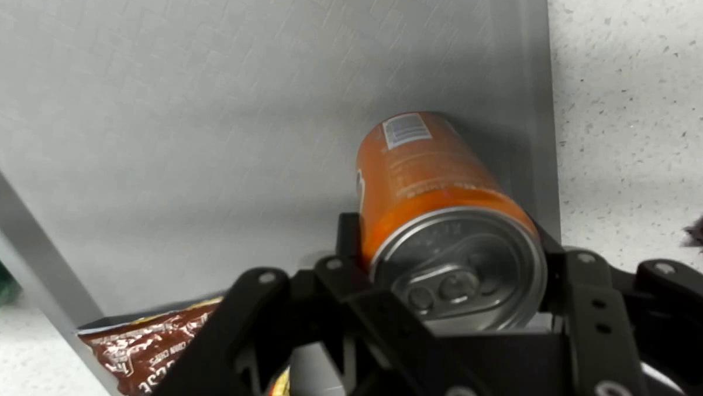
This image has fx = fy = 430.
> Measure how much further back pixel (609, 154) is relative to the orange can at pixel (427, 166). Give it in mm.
Approximately 83 millimeters.
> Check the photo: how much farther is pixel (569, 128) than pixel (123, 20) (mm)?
Approximately 30 millimeters.
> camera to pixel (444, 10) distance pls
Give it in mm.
Approximately 195 millimeters.
